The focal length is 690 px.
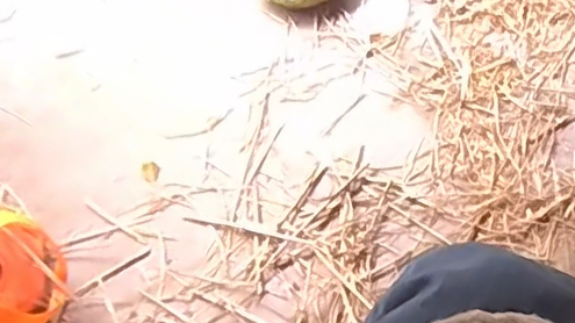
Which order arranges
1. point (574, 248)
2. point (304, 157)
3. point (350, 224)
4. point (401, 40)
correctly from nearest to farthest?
1. point (574, 248)
2. point (350, 224)
3. point (304, 157)
4. point (401, 40)

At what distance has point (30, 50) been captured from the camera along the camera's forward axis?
136.8cm

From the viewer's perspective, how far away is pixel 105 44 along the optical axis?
134.3 cm

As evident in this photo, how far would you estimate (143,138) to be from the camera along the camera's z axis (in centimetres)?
116.1

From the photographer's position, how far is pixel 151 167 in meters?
1.130

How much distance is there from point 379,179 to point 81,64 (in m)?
0.607

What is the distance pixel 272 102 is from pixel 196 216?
0.235 m

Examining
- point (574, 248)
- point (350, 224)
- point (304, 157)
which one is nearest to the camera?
point (574, 248)

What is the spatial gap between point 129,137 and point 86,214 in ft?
0.454

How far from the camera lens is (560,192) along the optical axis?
934 millimetres

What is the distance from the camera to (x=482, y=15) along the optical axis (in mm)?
1174

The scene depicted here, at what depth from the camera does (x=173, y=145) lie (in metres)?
1.144

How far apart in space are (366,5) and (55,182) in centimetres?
60.2

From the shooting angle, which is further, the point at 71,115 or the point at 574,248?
the point at 71,115

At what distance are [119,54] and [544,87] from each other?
2.467ft

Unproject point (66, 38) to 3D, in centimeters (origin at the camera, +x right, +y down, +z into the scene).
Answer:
(-38.7, -22.0, 135.8)

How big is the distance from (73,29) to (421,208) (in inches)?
29.89

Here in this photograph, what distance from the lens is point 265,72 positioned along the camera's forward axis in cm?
121.7

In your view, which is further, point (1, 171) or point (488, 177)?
point (1, 171)

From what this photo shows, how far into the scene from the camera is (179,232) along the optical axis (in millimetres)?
1062

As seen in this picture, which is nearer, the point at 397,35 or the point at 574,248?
the point at 574,248

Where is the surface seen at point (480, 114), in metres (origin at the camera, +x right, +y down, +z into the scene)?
(0.301, -0.074, 1.047)

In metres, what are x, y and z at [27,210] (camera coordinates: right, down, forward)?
(-0.389, 0.078, 1.153)
